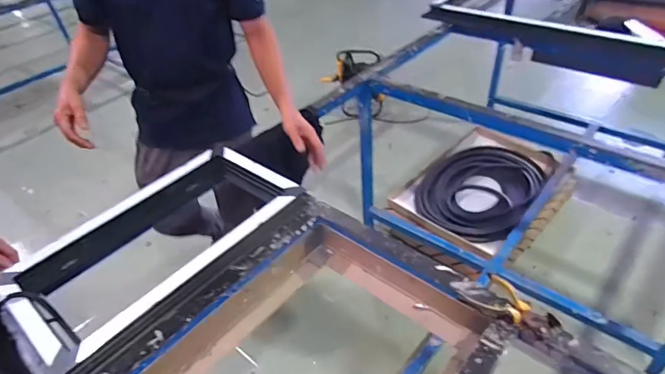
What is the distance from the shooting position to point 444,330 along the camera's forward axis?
34.12 inches

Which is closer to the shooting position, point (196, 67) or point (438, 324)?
point (438, 324)

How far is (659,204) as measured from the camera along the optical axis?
2036mm

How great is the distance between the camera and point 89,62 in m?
1.192

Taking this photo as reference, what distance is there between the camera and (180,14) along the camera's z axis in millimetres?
1157

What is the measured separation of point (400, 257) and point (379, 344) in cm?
78.3

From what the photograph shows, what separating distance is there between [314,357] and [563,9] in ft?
6.625

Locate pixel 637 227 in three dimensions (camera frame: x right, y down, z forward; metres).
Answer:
(1.341, 0.180, 1.883)

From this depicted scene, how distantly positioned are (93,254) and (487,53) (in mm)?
2233

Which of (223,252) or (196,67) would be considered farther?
(196,67)

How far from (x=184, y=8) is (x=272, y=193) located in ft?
1.769

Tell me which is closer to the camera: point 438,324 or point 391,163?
point 438,324

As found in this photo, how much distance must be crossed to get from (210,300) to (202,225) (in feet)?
2.819

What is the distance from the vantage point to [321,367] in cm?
152.2

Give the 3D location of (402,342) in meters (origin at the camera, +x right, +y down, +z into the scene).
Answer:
(0.255, 0.565, 1.527)

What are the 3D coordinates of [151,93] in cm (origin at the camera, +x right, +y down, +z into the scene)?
(-53.4, -27.2, 129.1)

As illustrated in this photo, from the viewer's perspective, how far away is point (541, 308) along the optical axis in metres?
1.523

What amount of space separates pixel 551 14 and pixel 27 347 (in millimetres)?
2470

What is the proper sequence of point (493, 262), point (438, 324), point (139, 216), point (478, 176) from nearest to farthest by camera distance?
point (438, 324)
point (139, 216)
point (493, 262)
point (478, 176)

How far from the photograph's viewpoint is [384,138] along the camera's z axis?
2670mm

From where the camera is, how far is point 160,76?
49.81 inches

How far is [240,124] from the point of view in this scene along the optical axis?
55.25 inches

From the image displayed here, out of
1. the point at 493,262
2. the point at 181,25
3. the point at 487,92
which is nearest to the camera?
the point at 181,25
